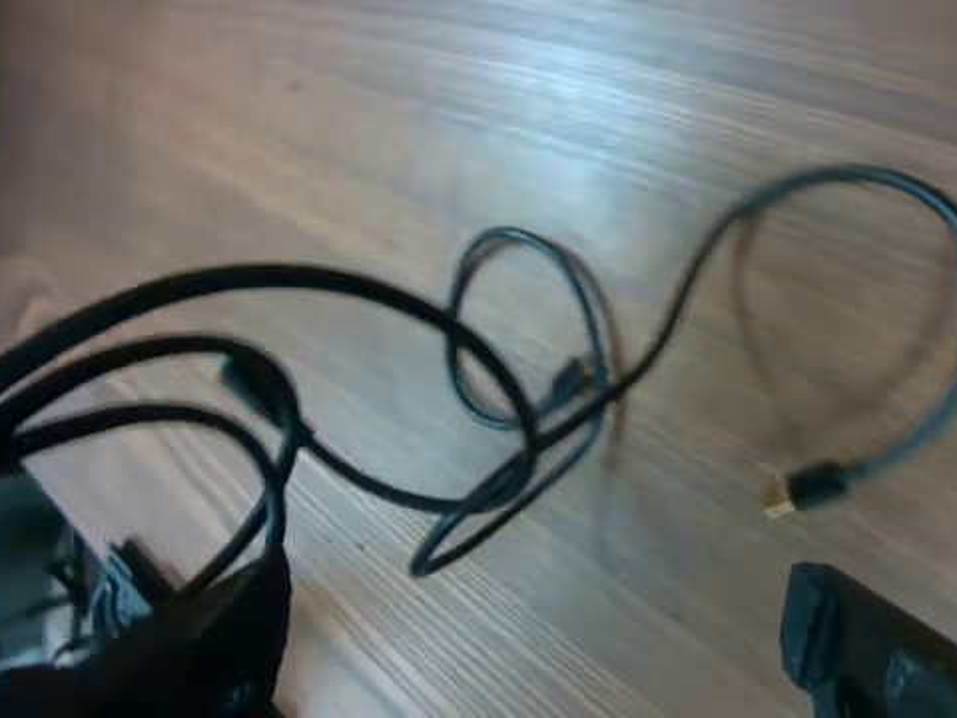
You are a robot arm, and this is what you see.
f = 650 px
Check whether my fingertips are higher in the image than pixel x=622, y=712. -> Yes.
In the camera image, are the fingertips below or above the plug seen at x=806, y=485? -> Below.
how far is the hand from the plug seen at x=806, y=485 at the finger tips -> ~8.2 inches.
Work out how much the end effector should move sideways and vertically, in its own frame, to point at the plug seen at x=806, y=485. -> 4.3 inches to the right / 3.5 inches down.
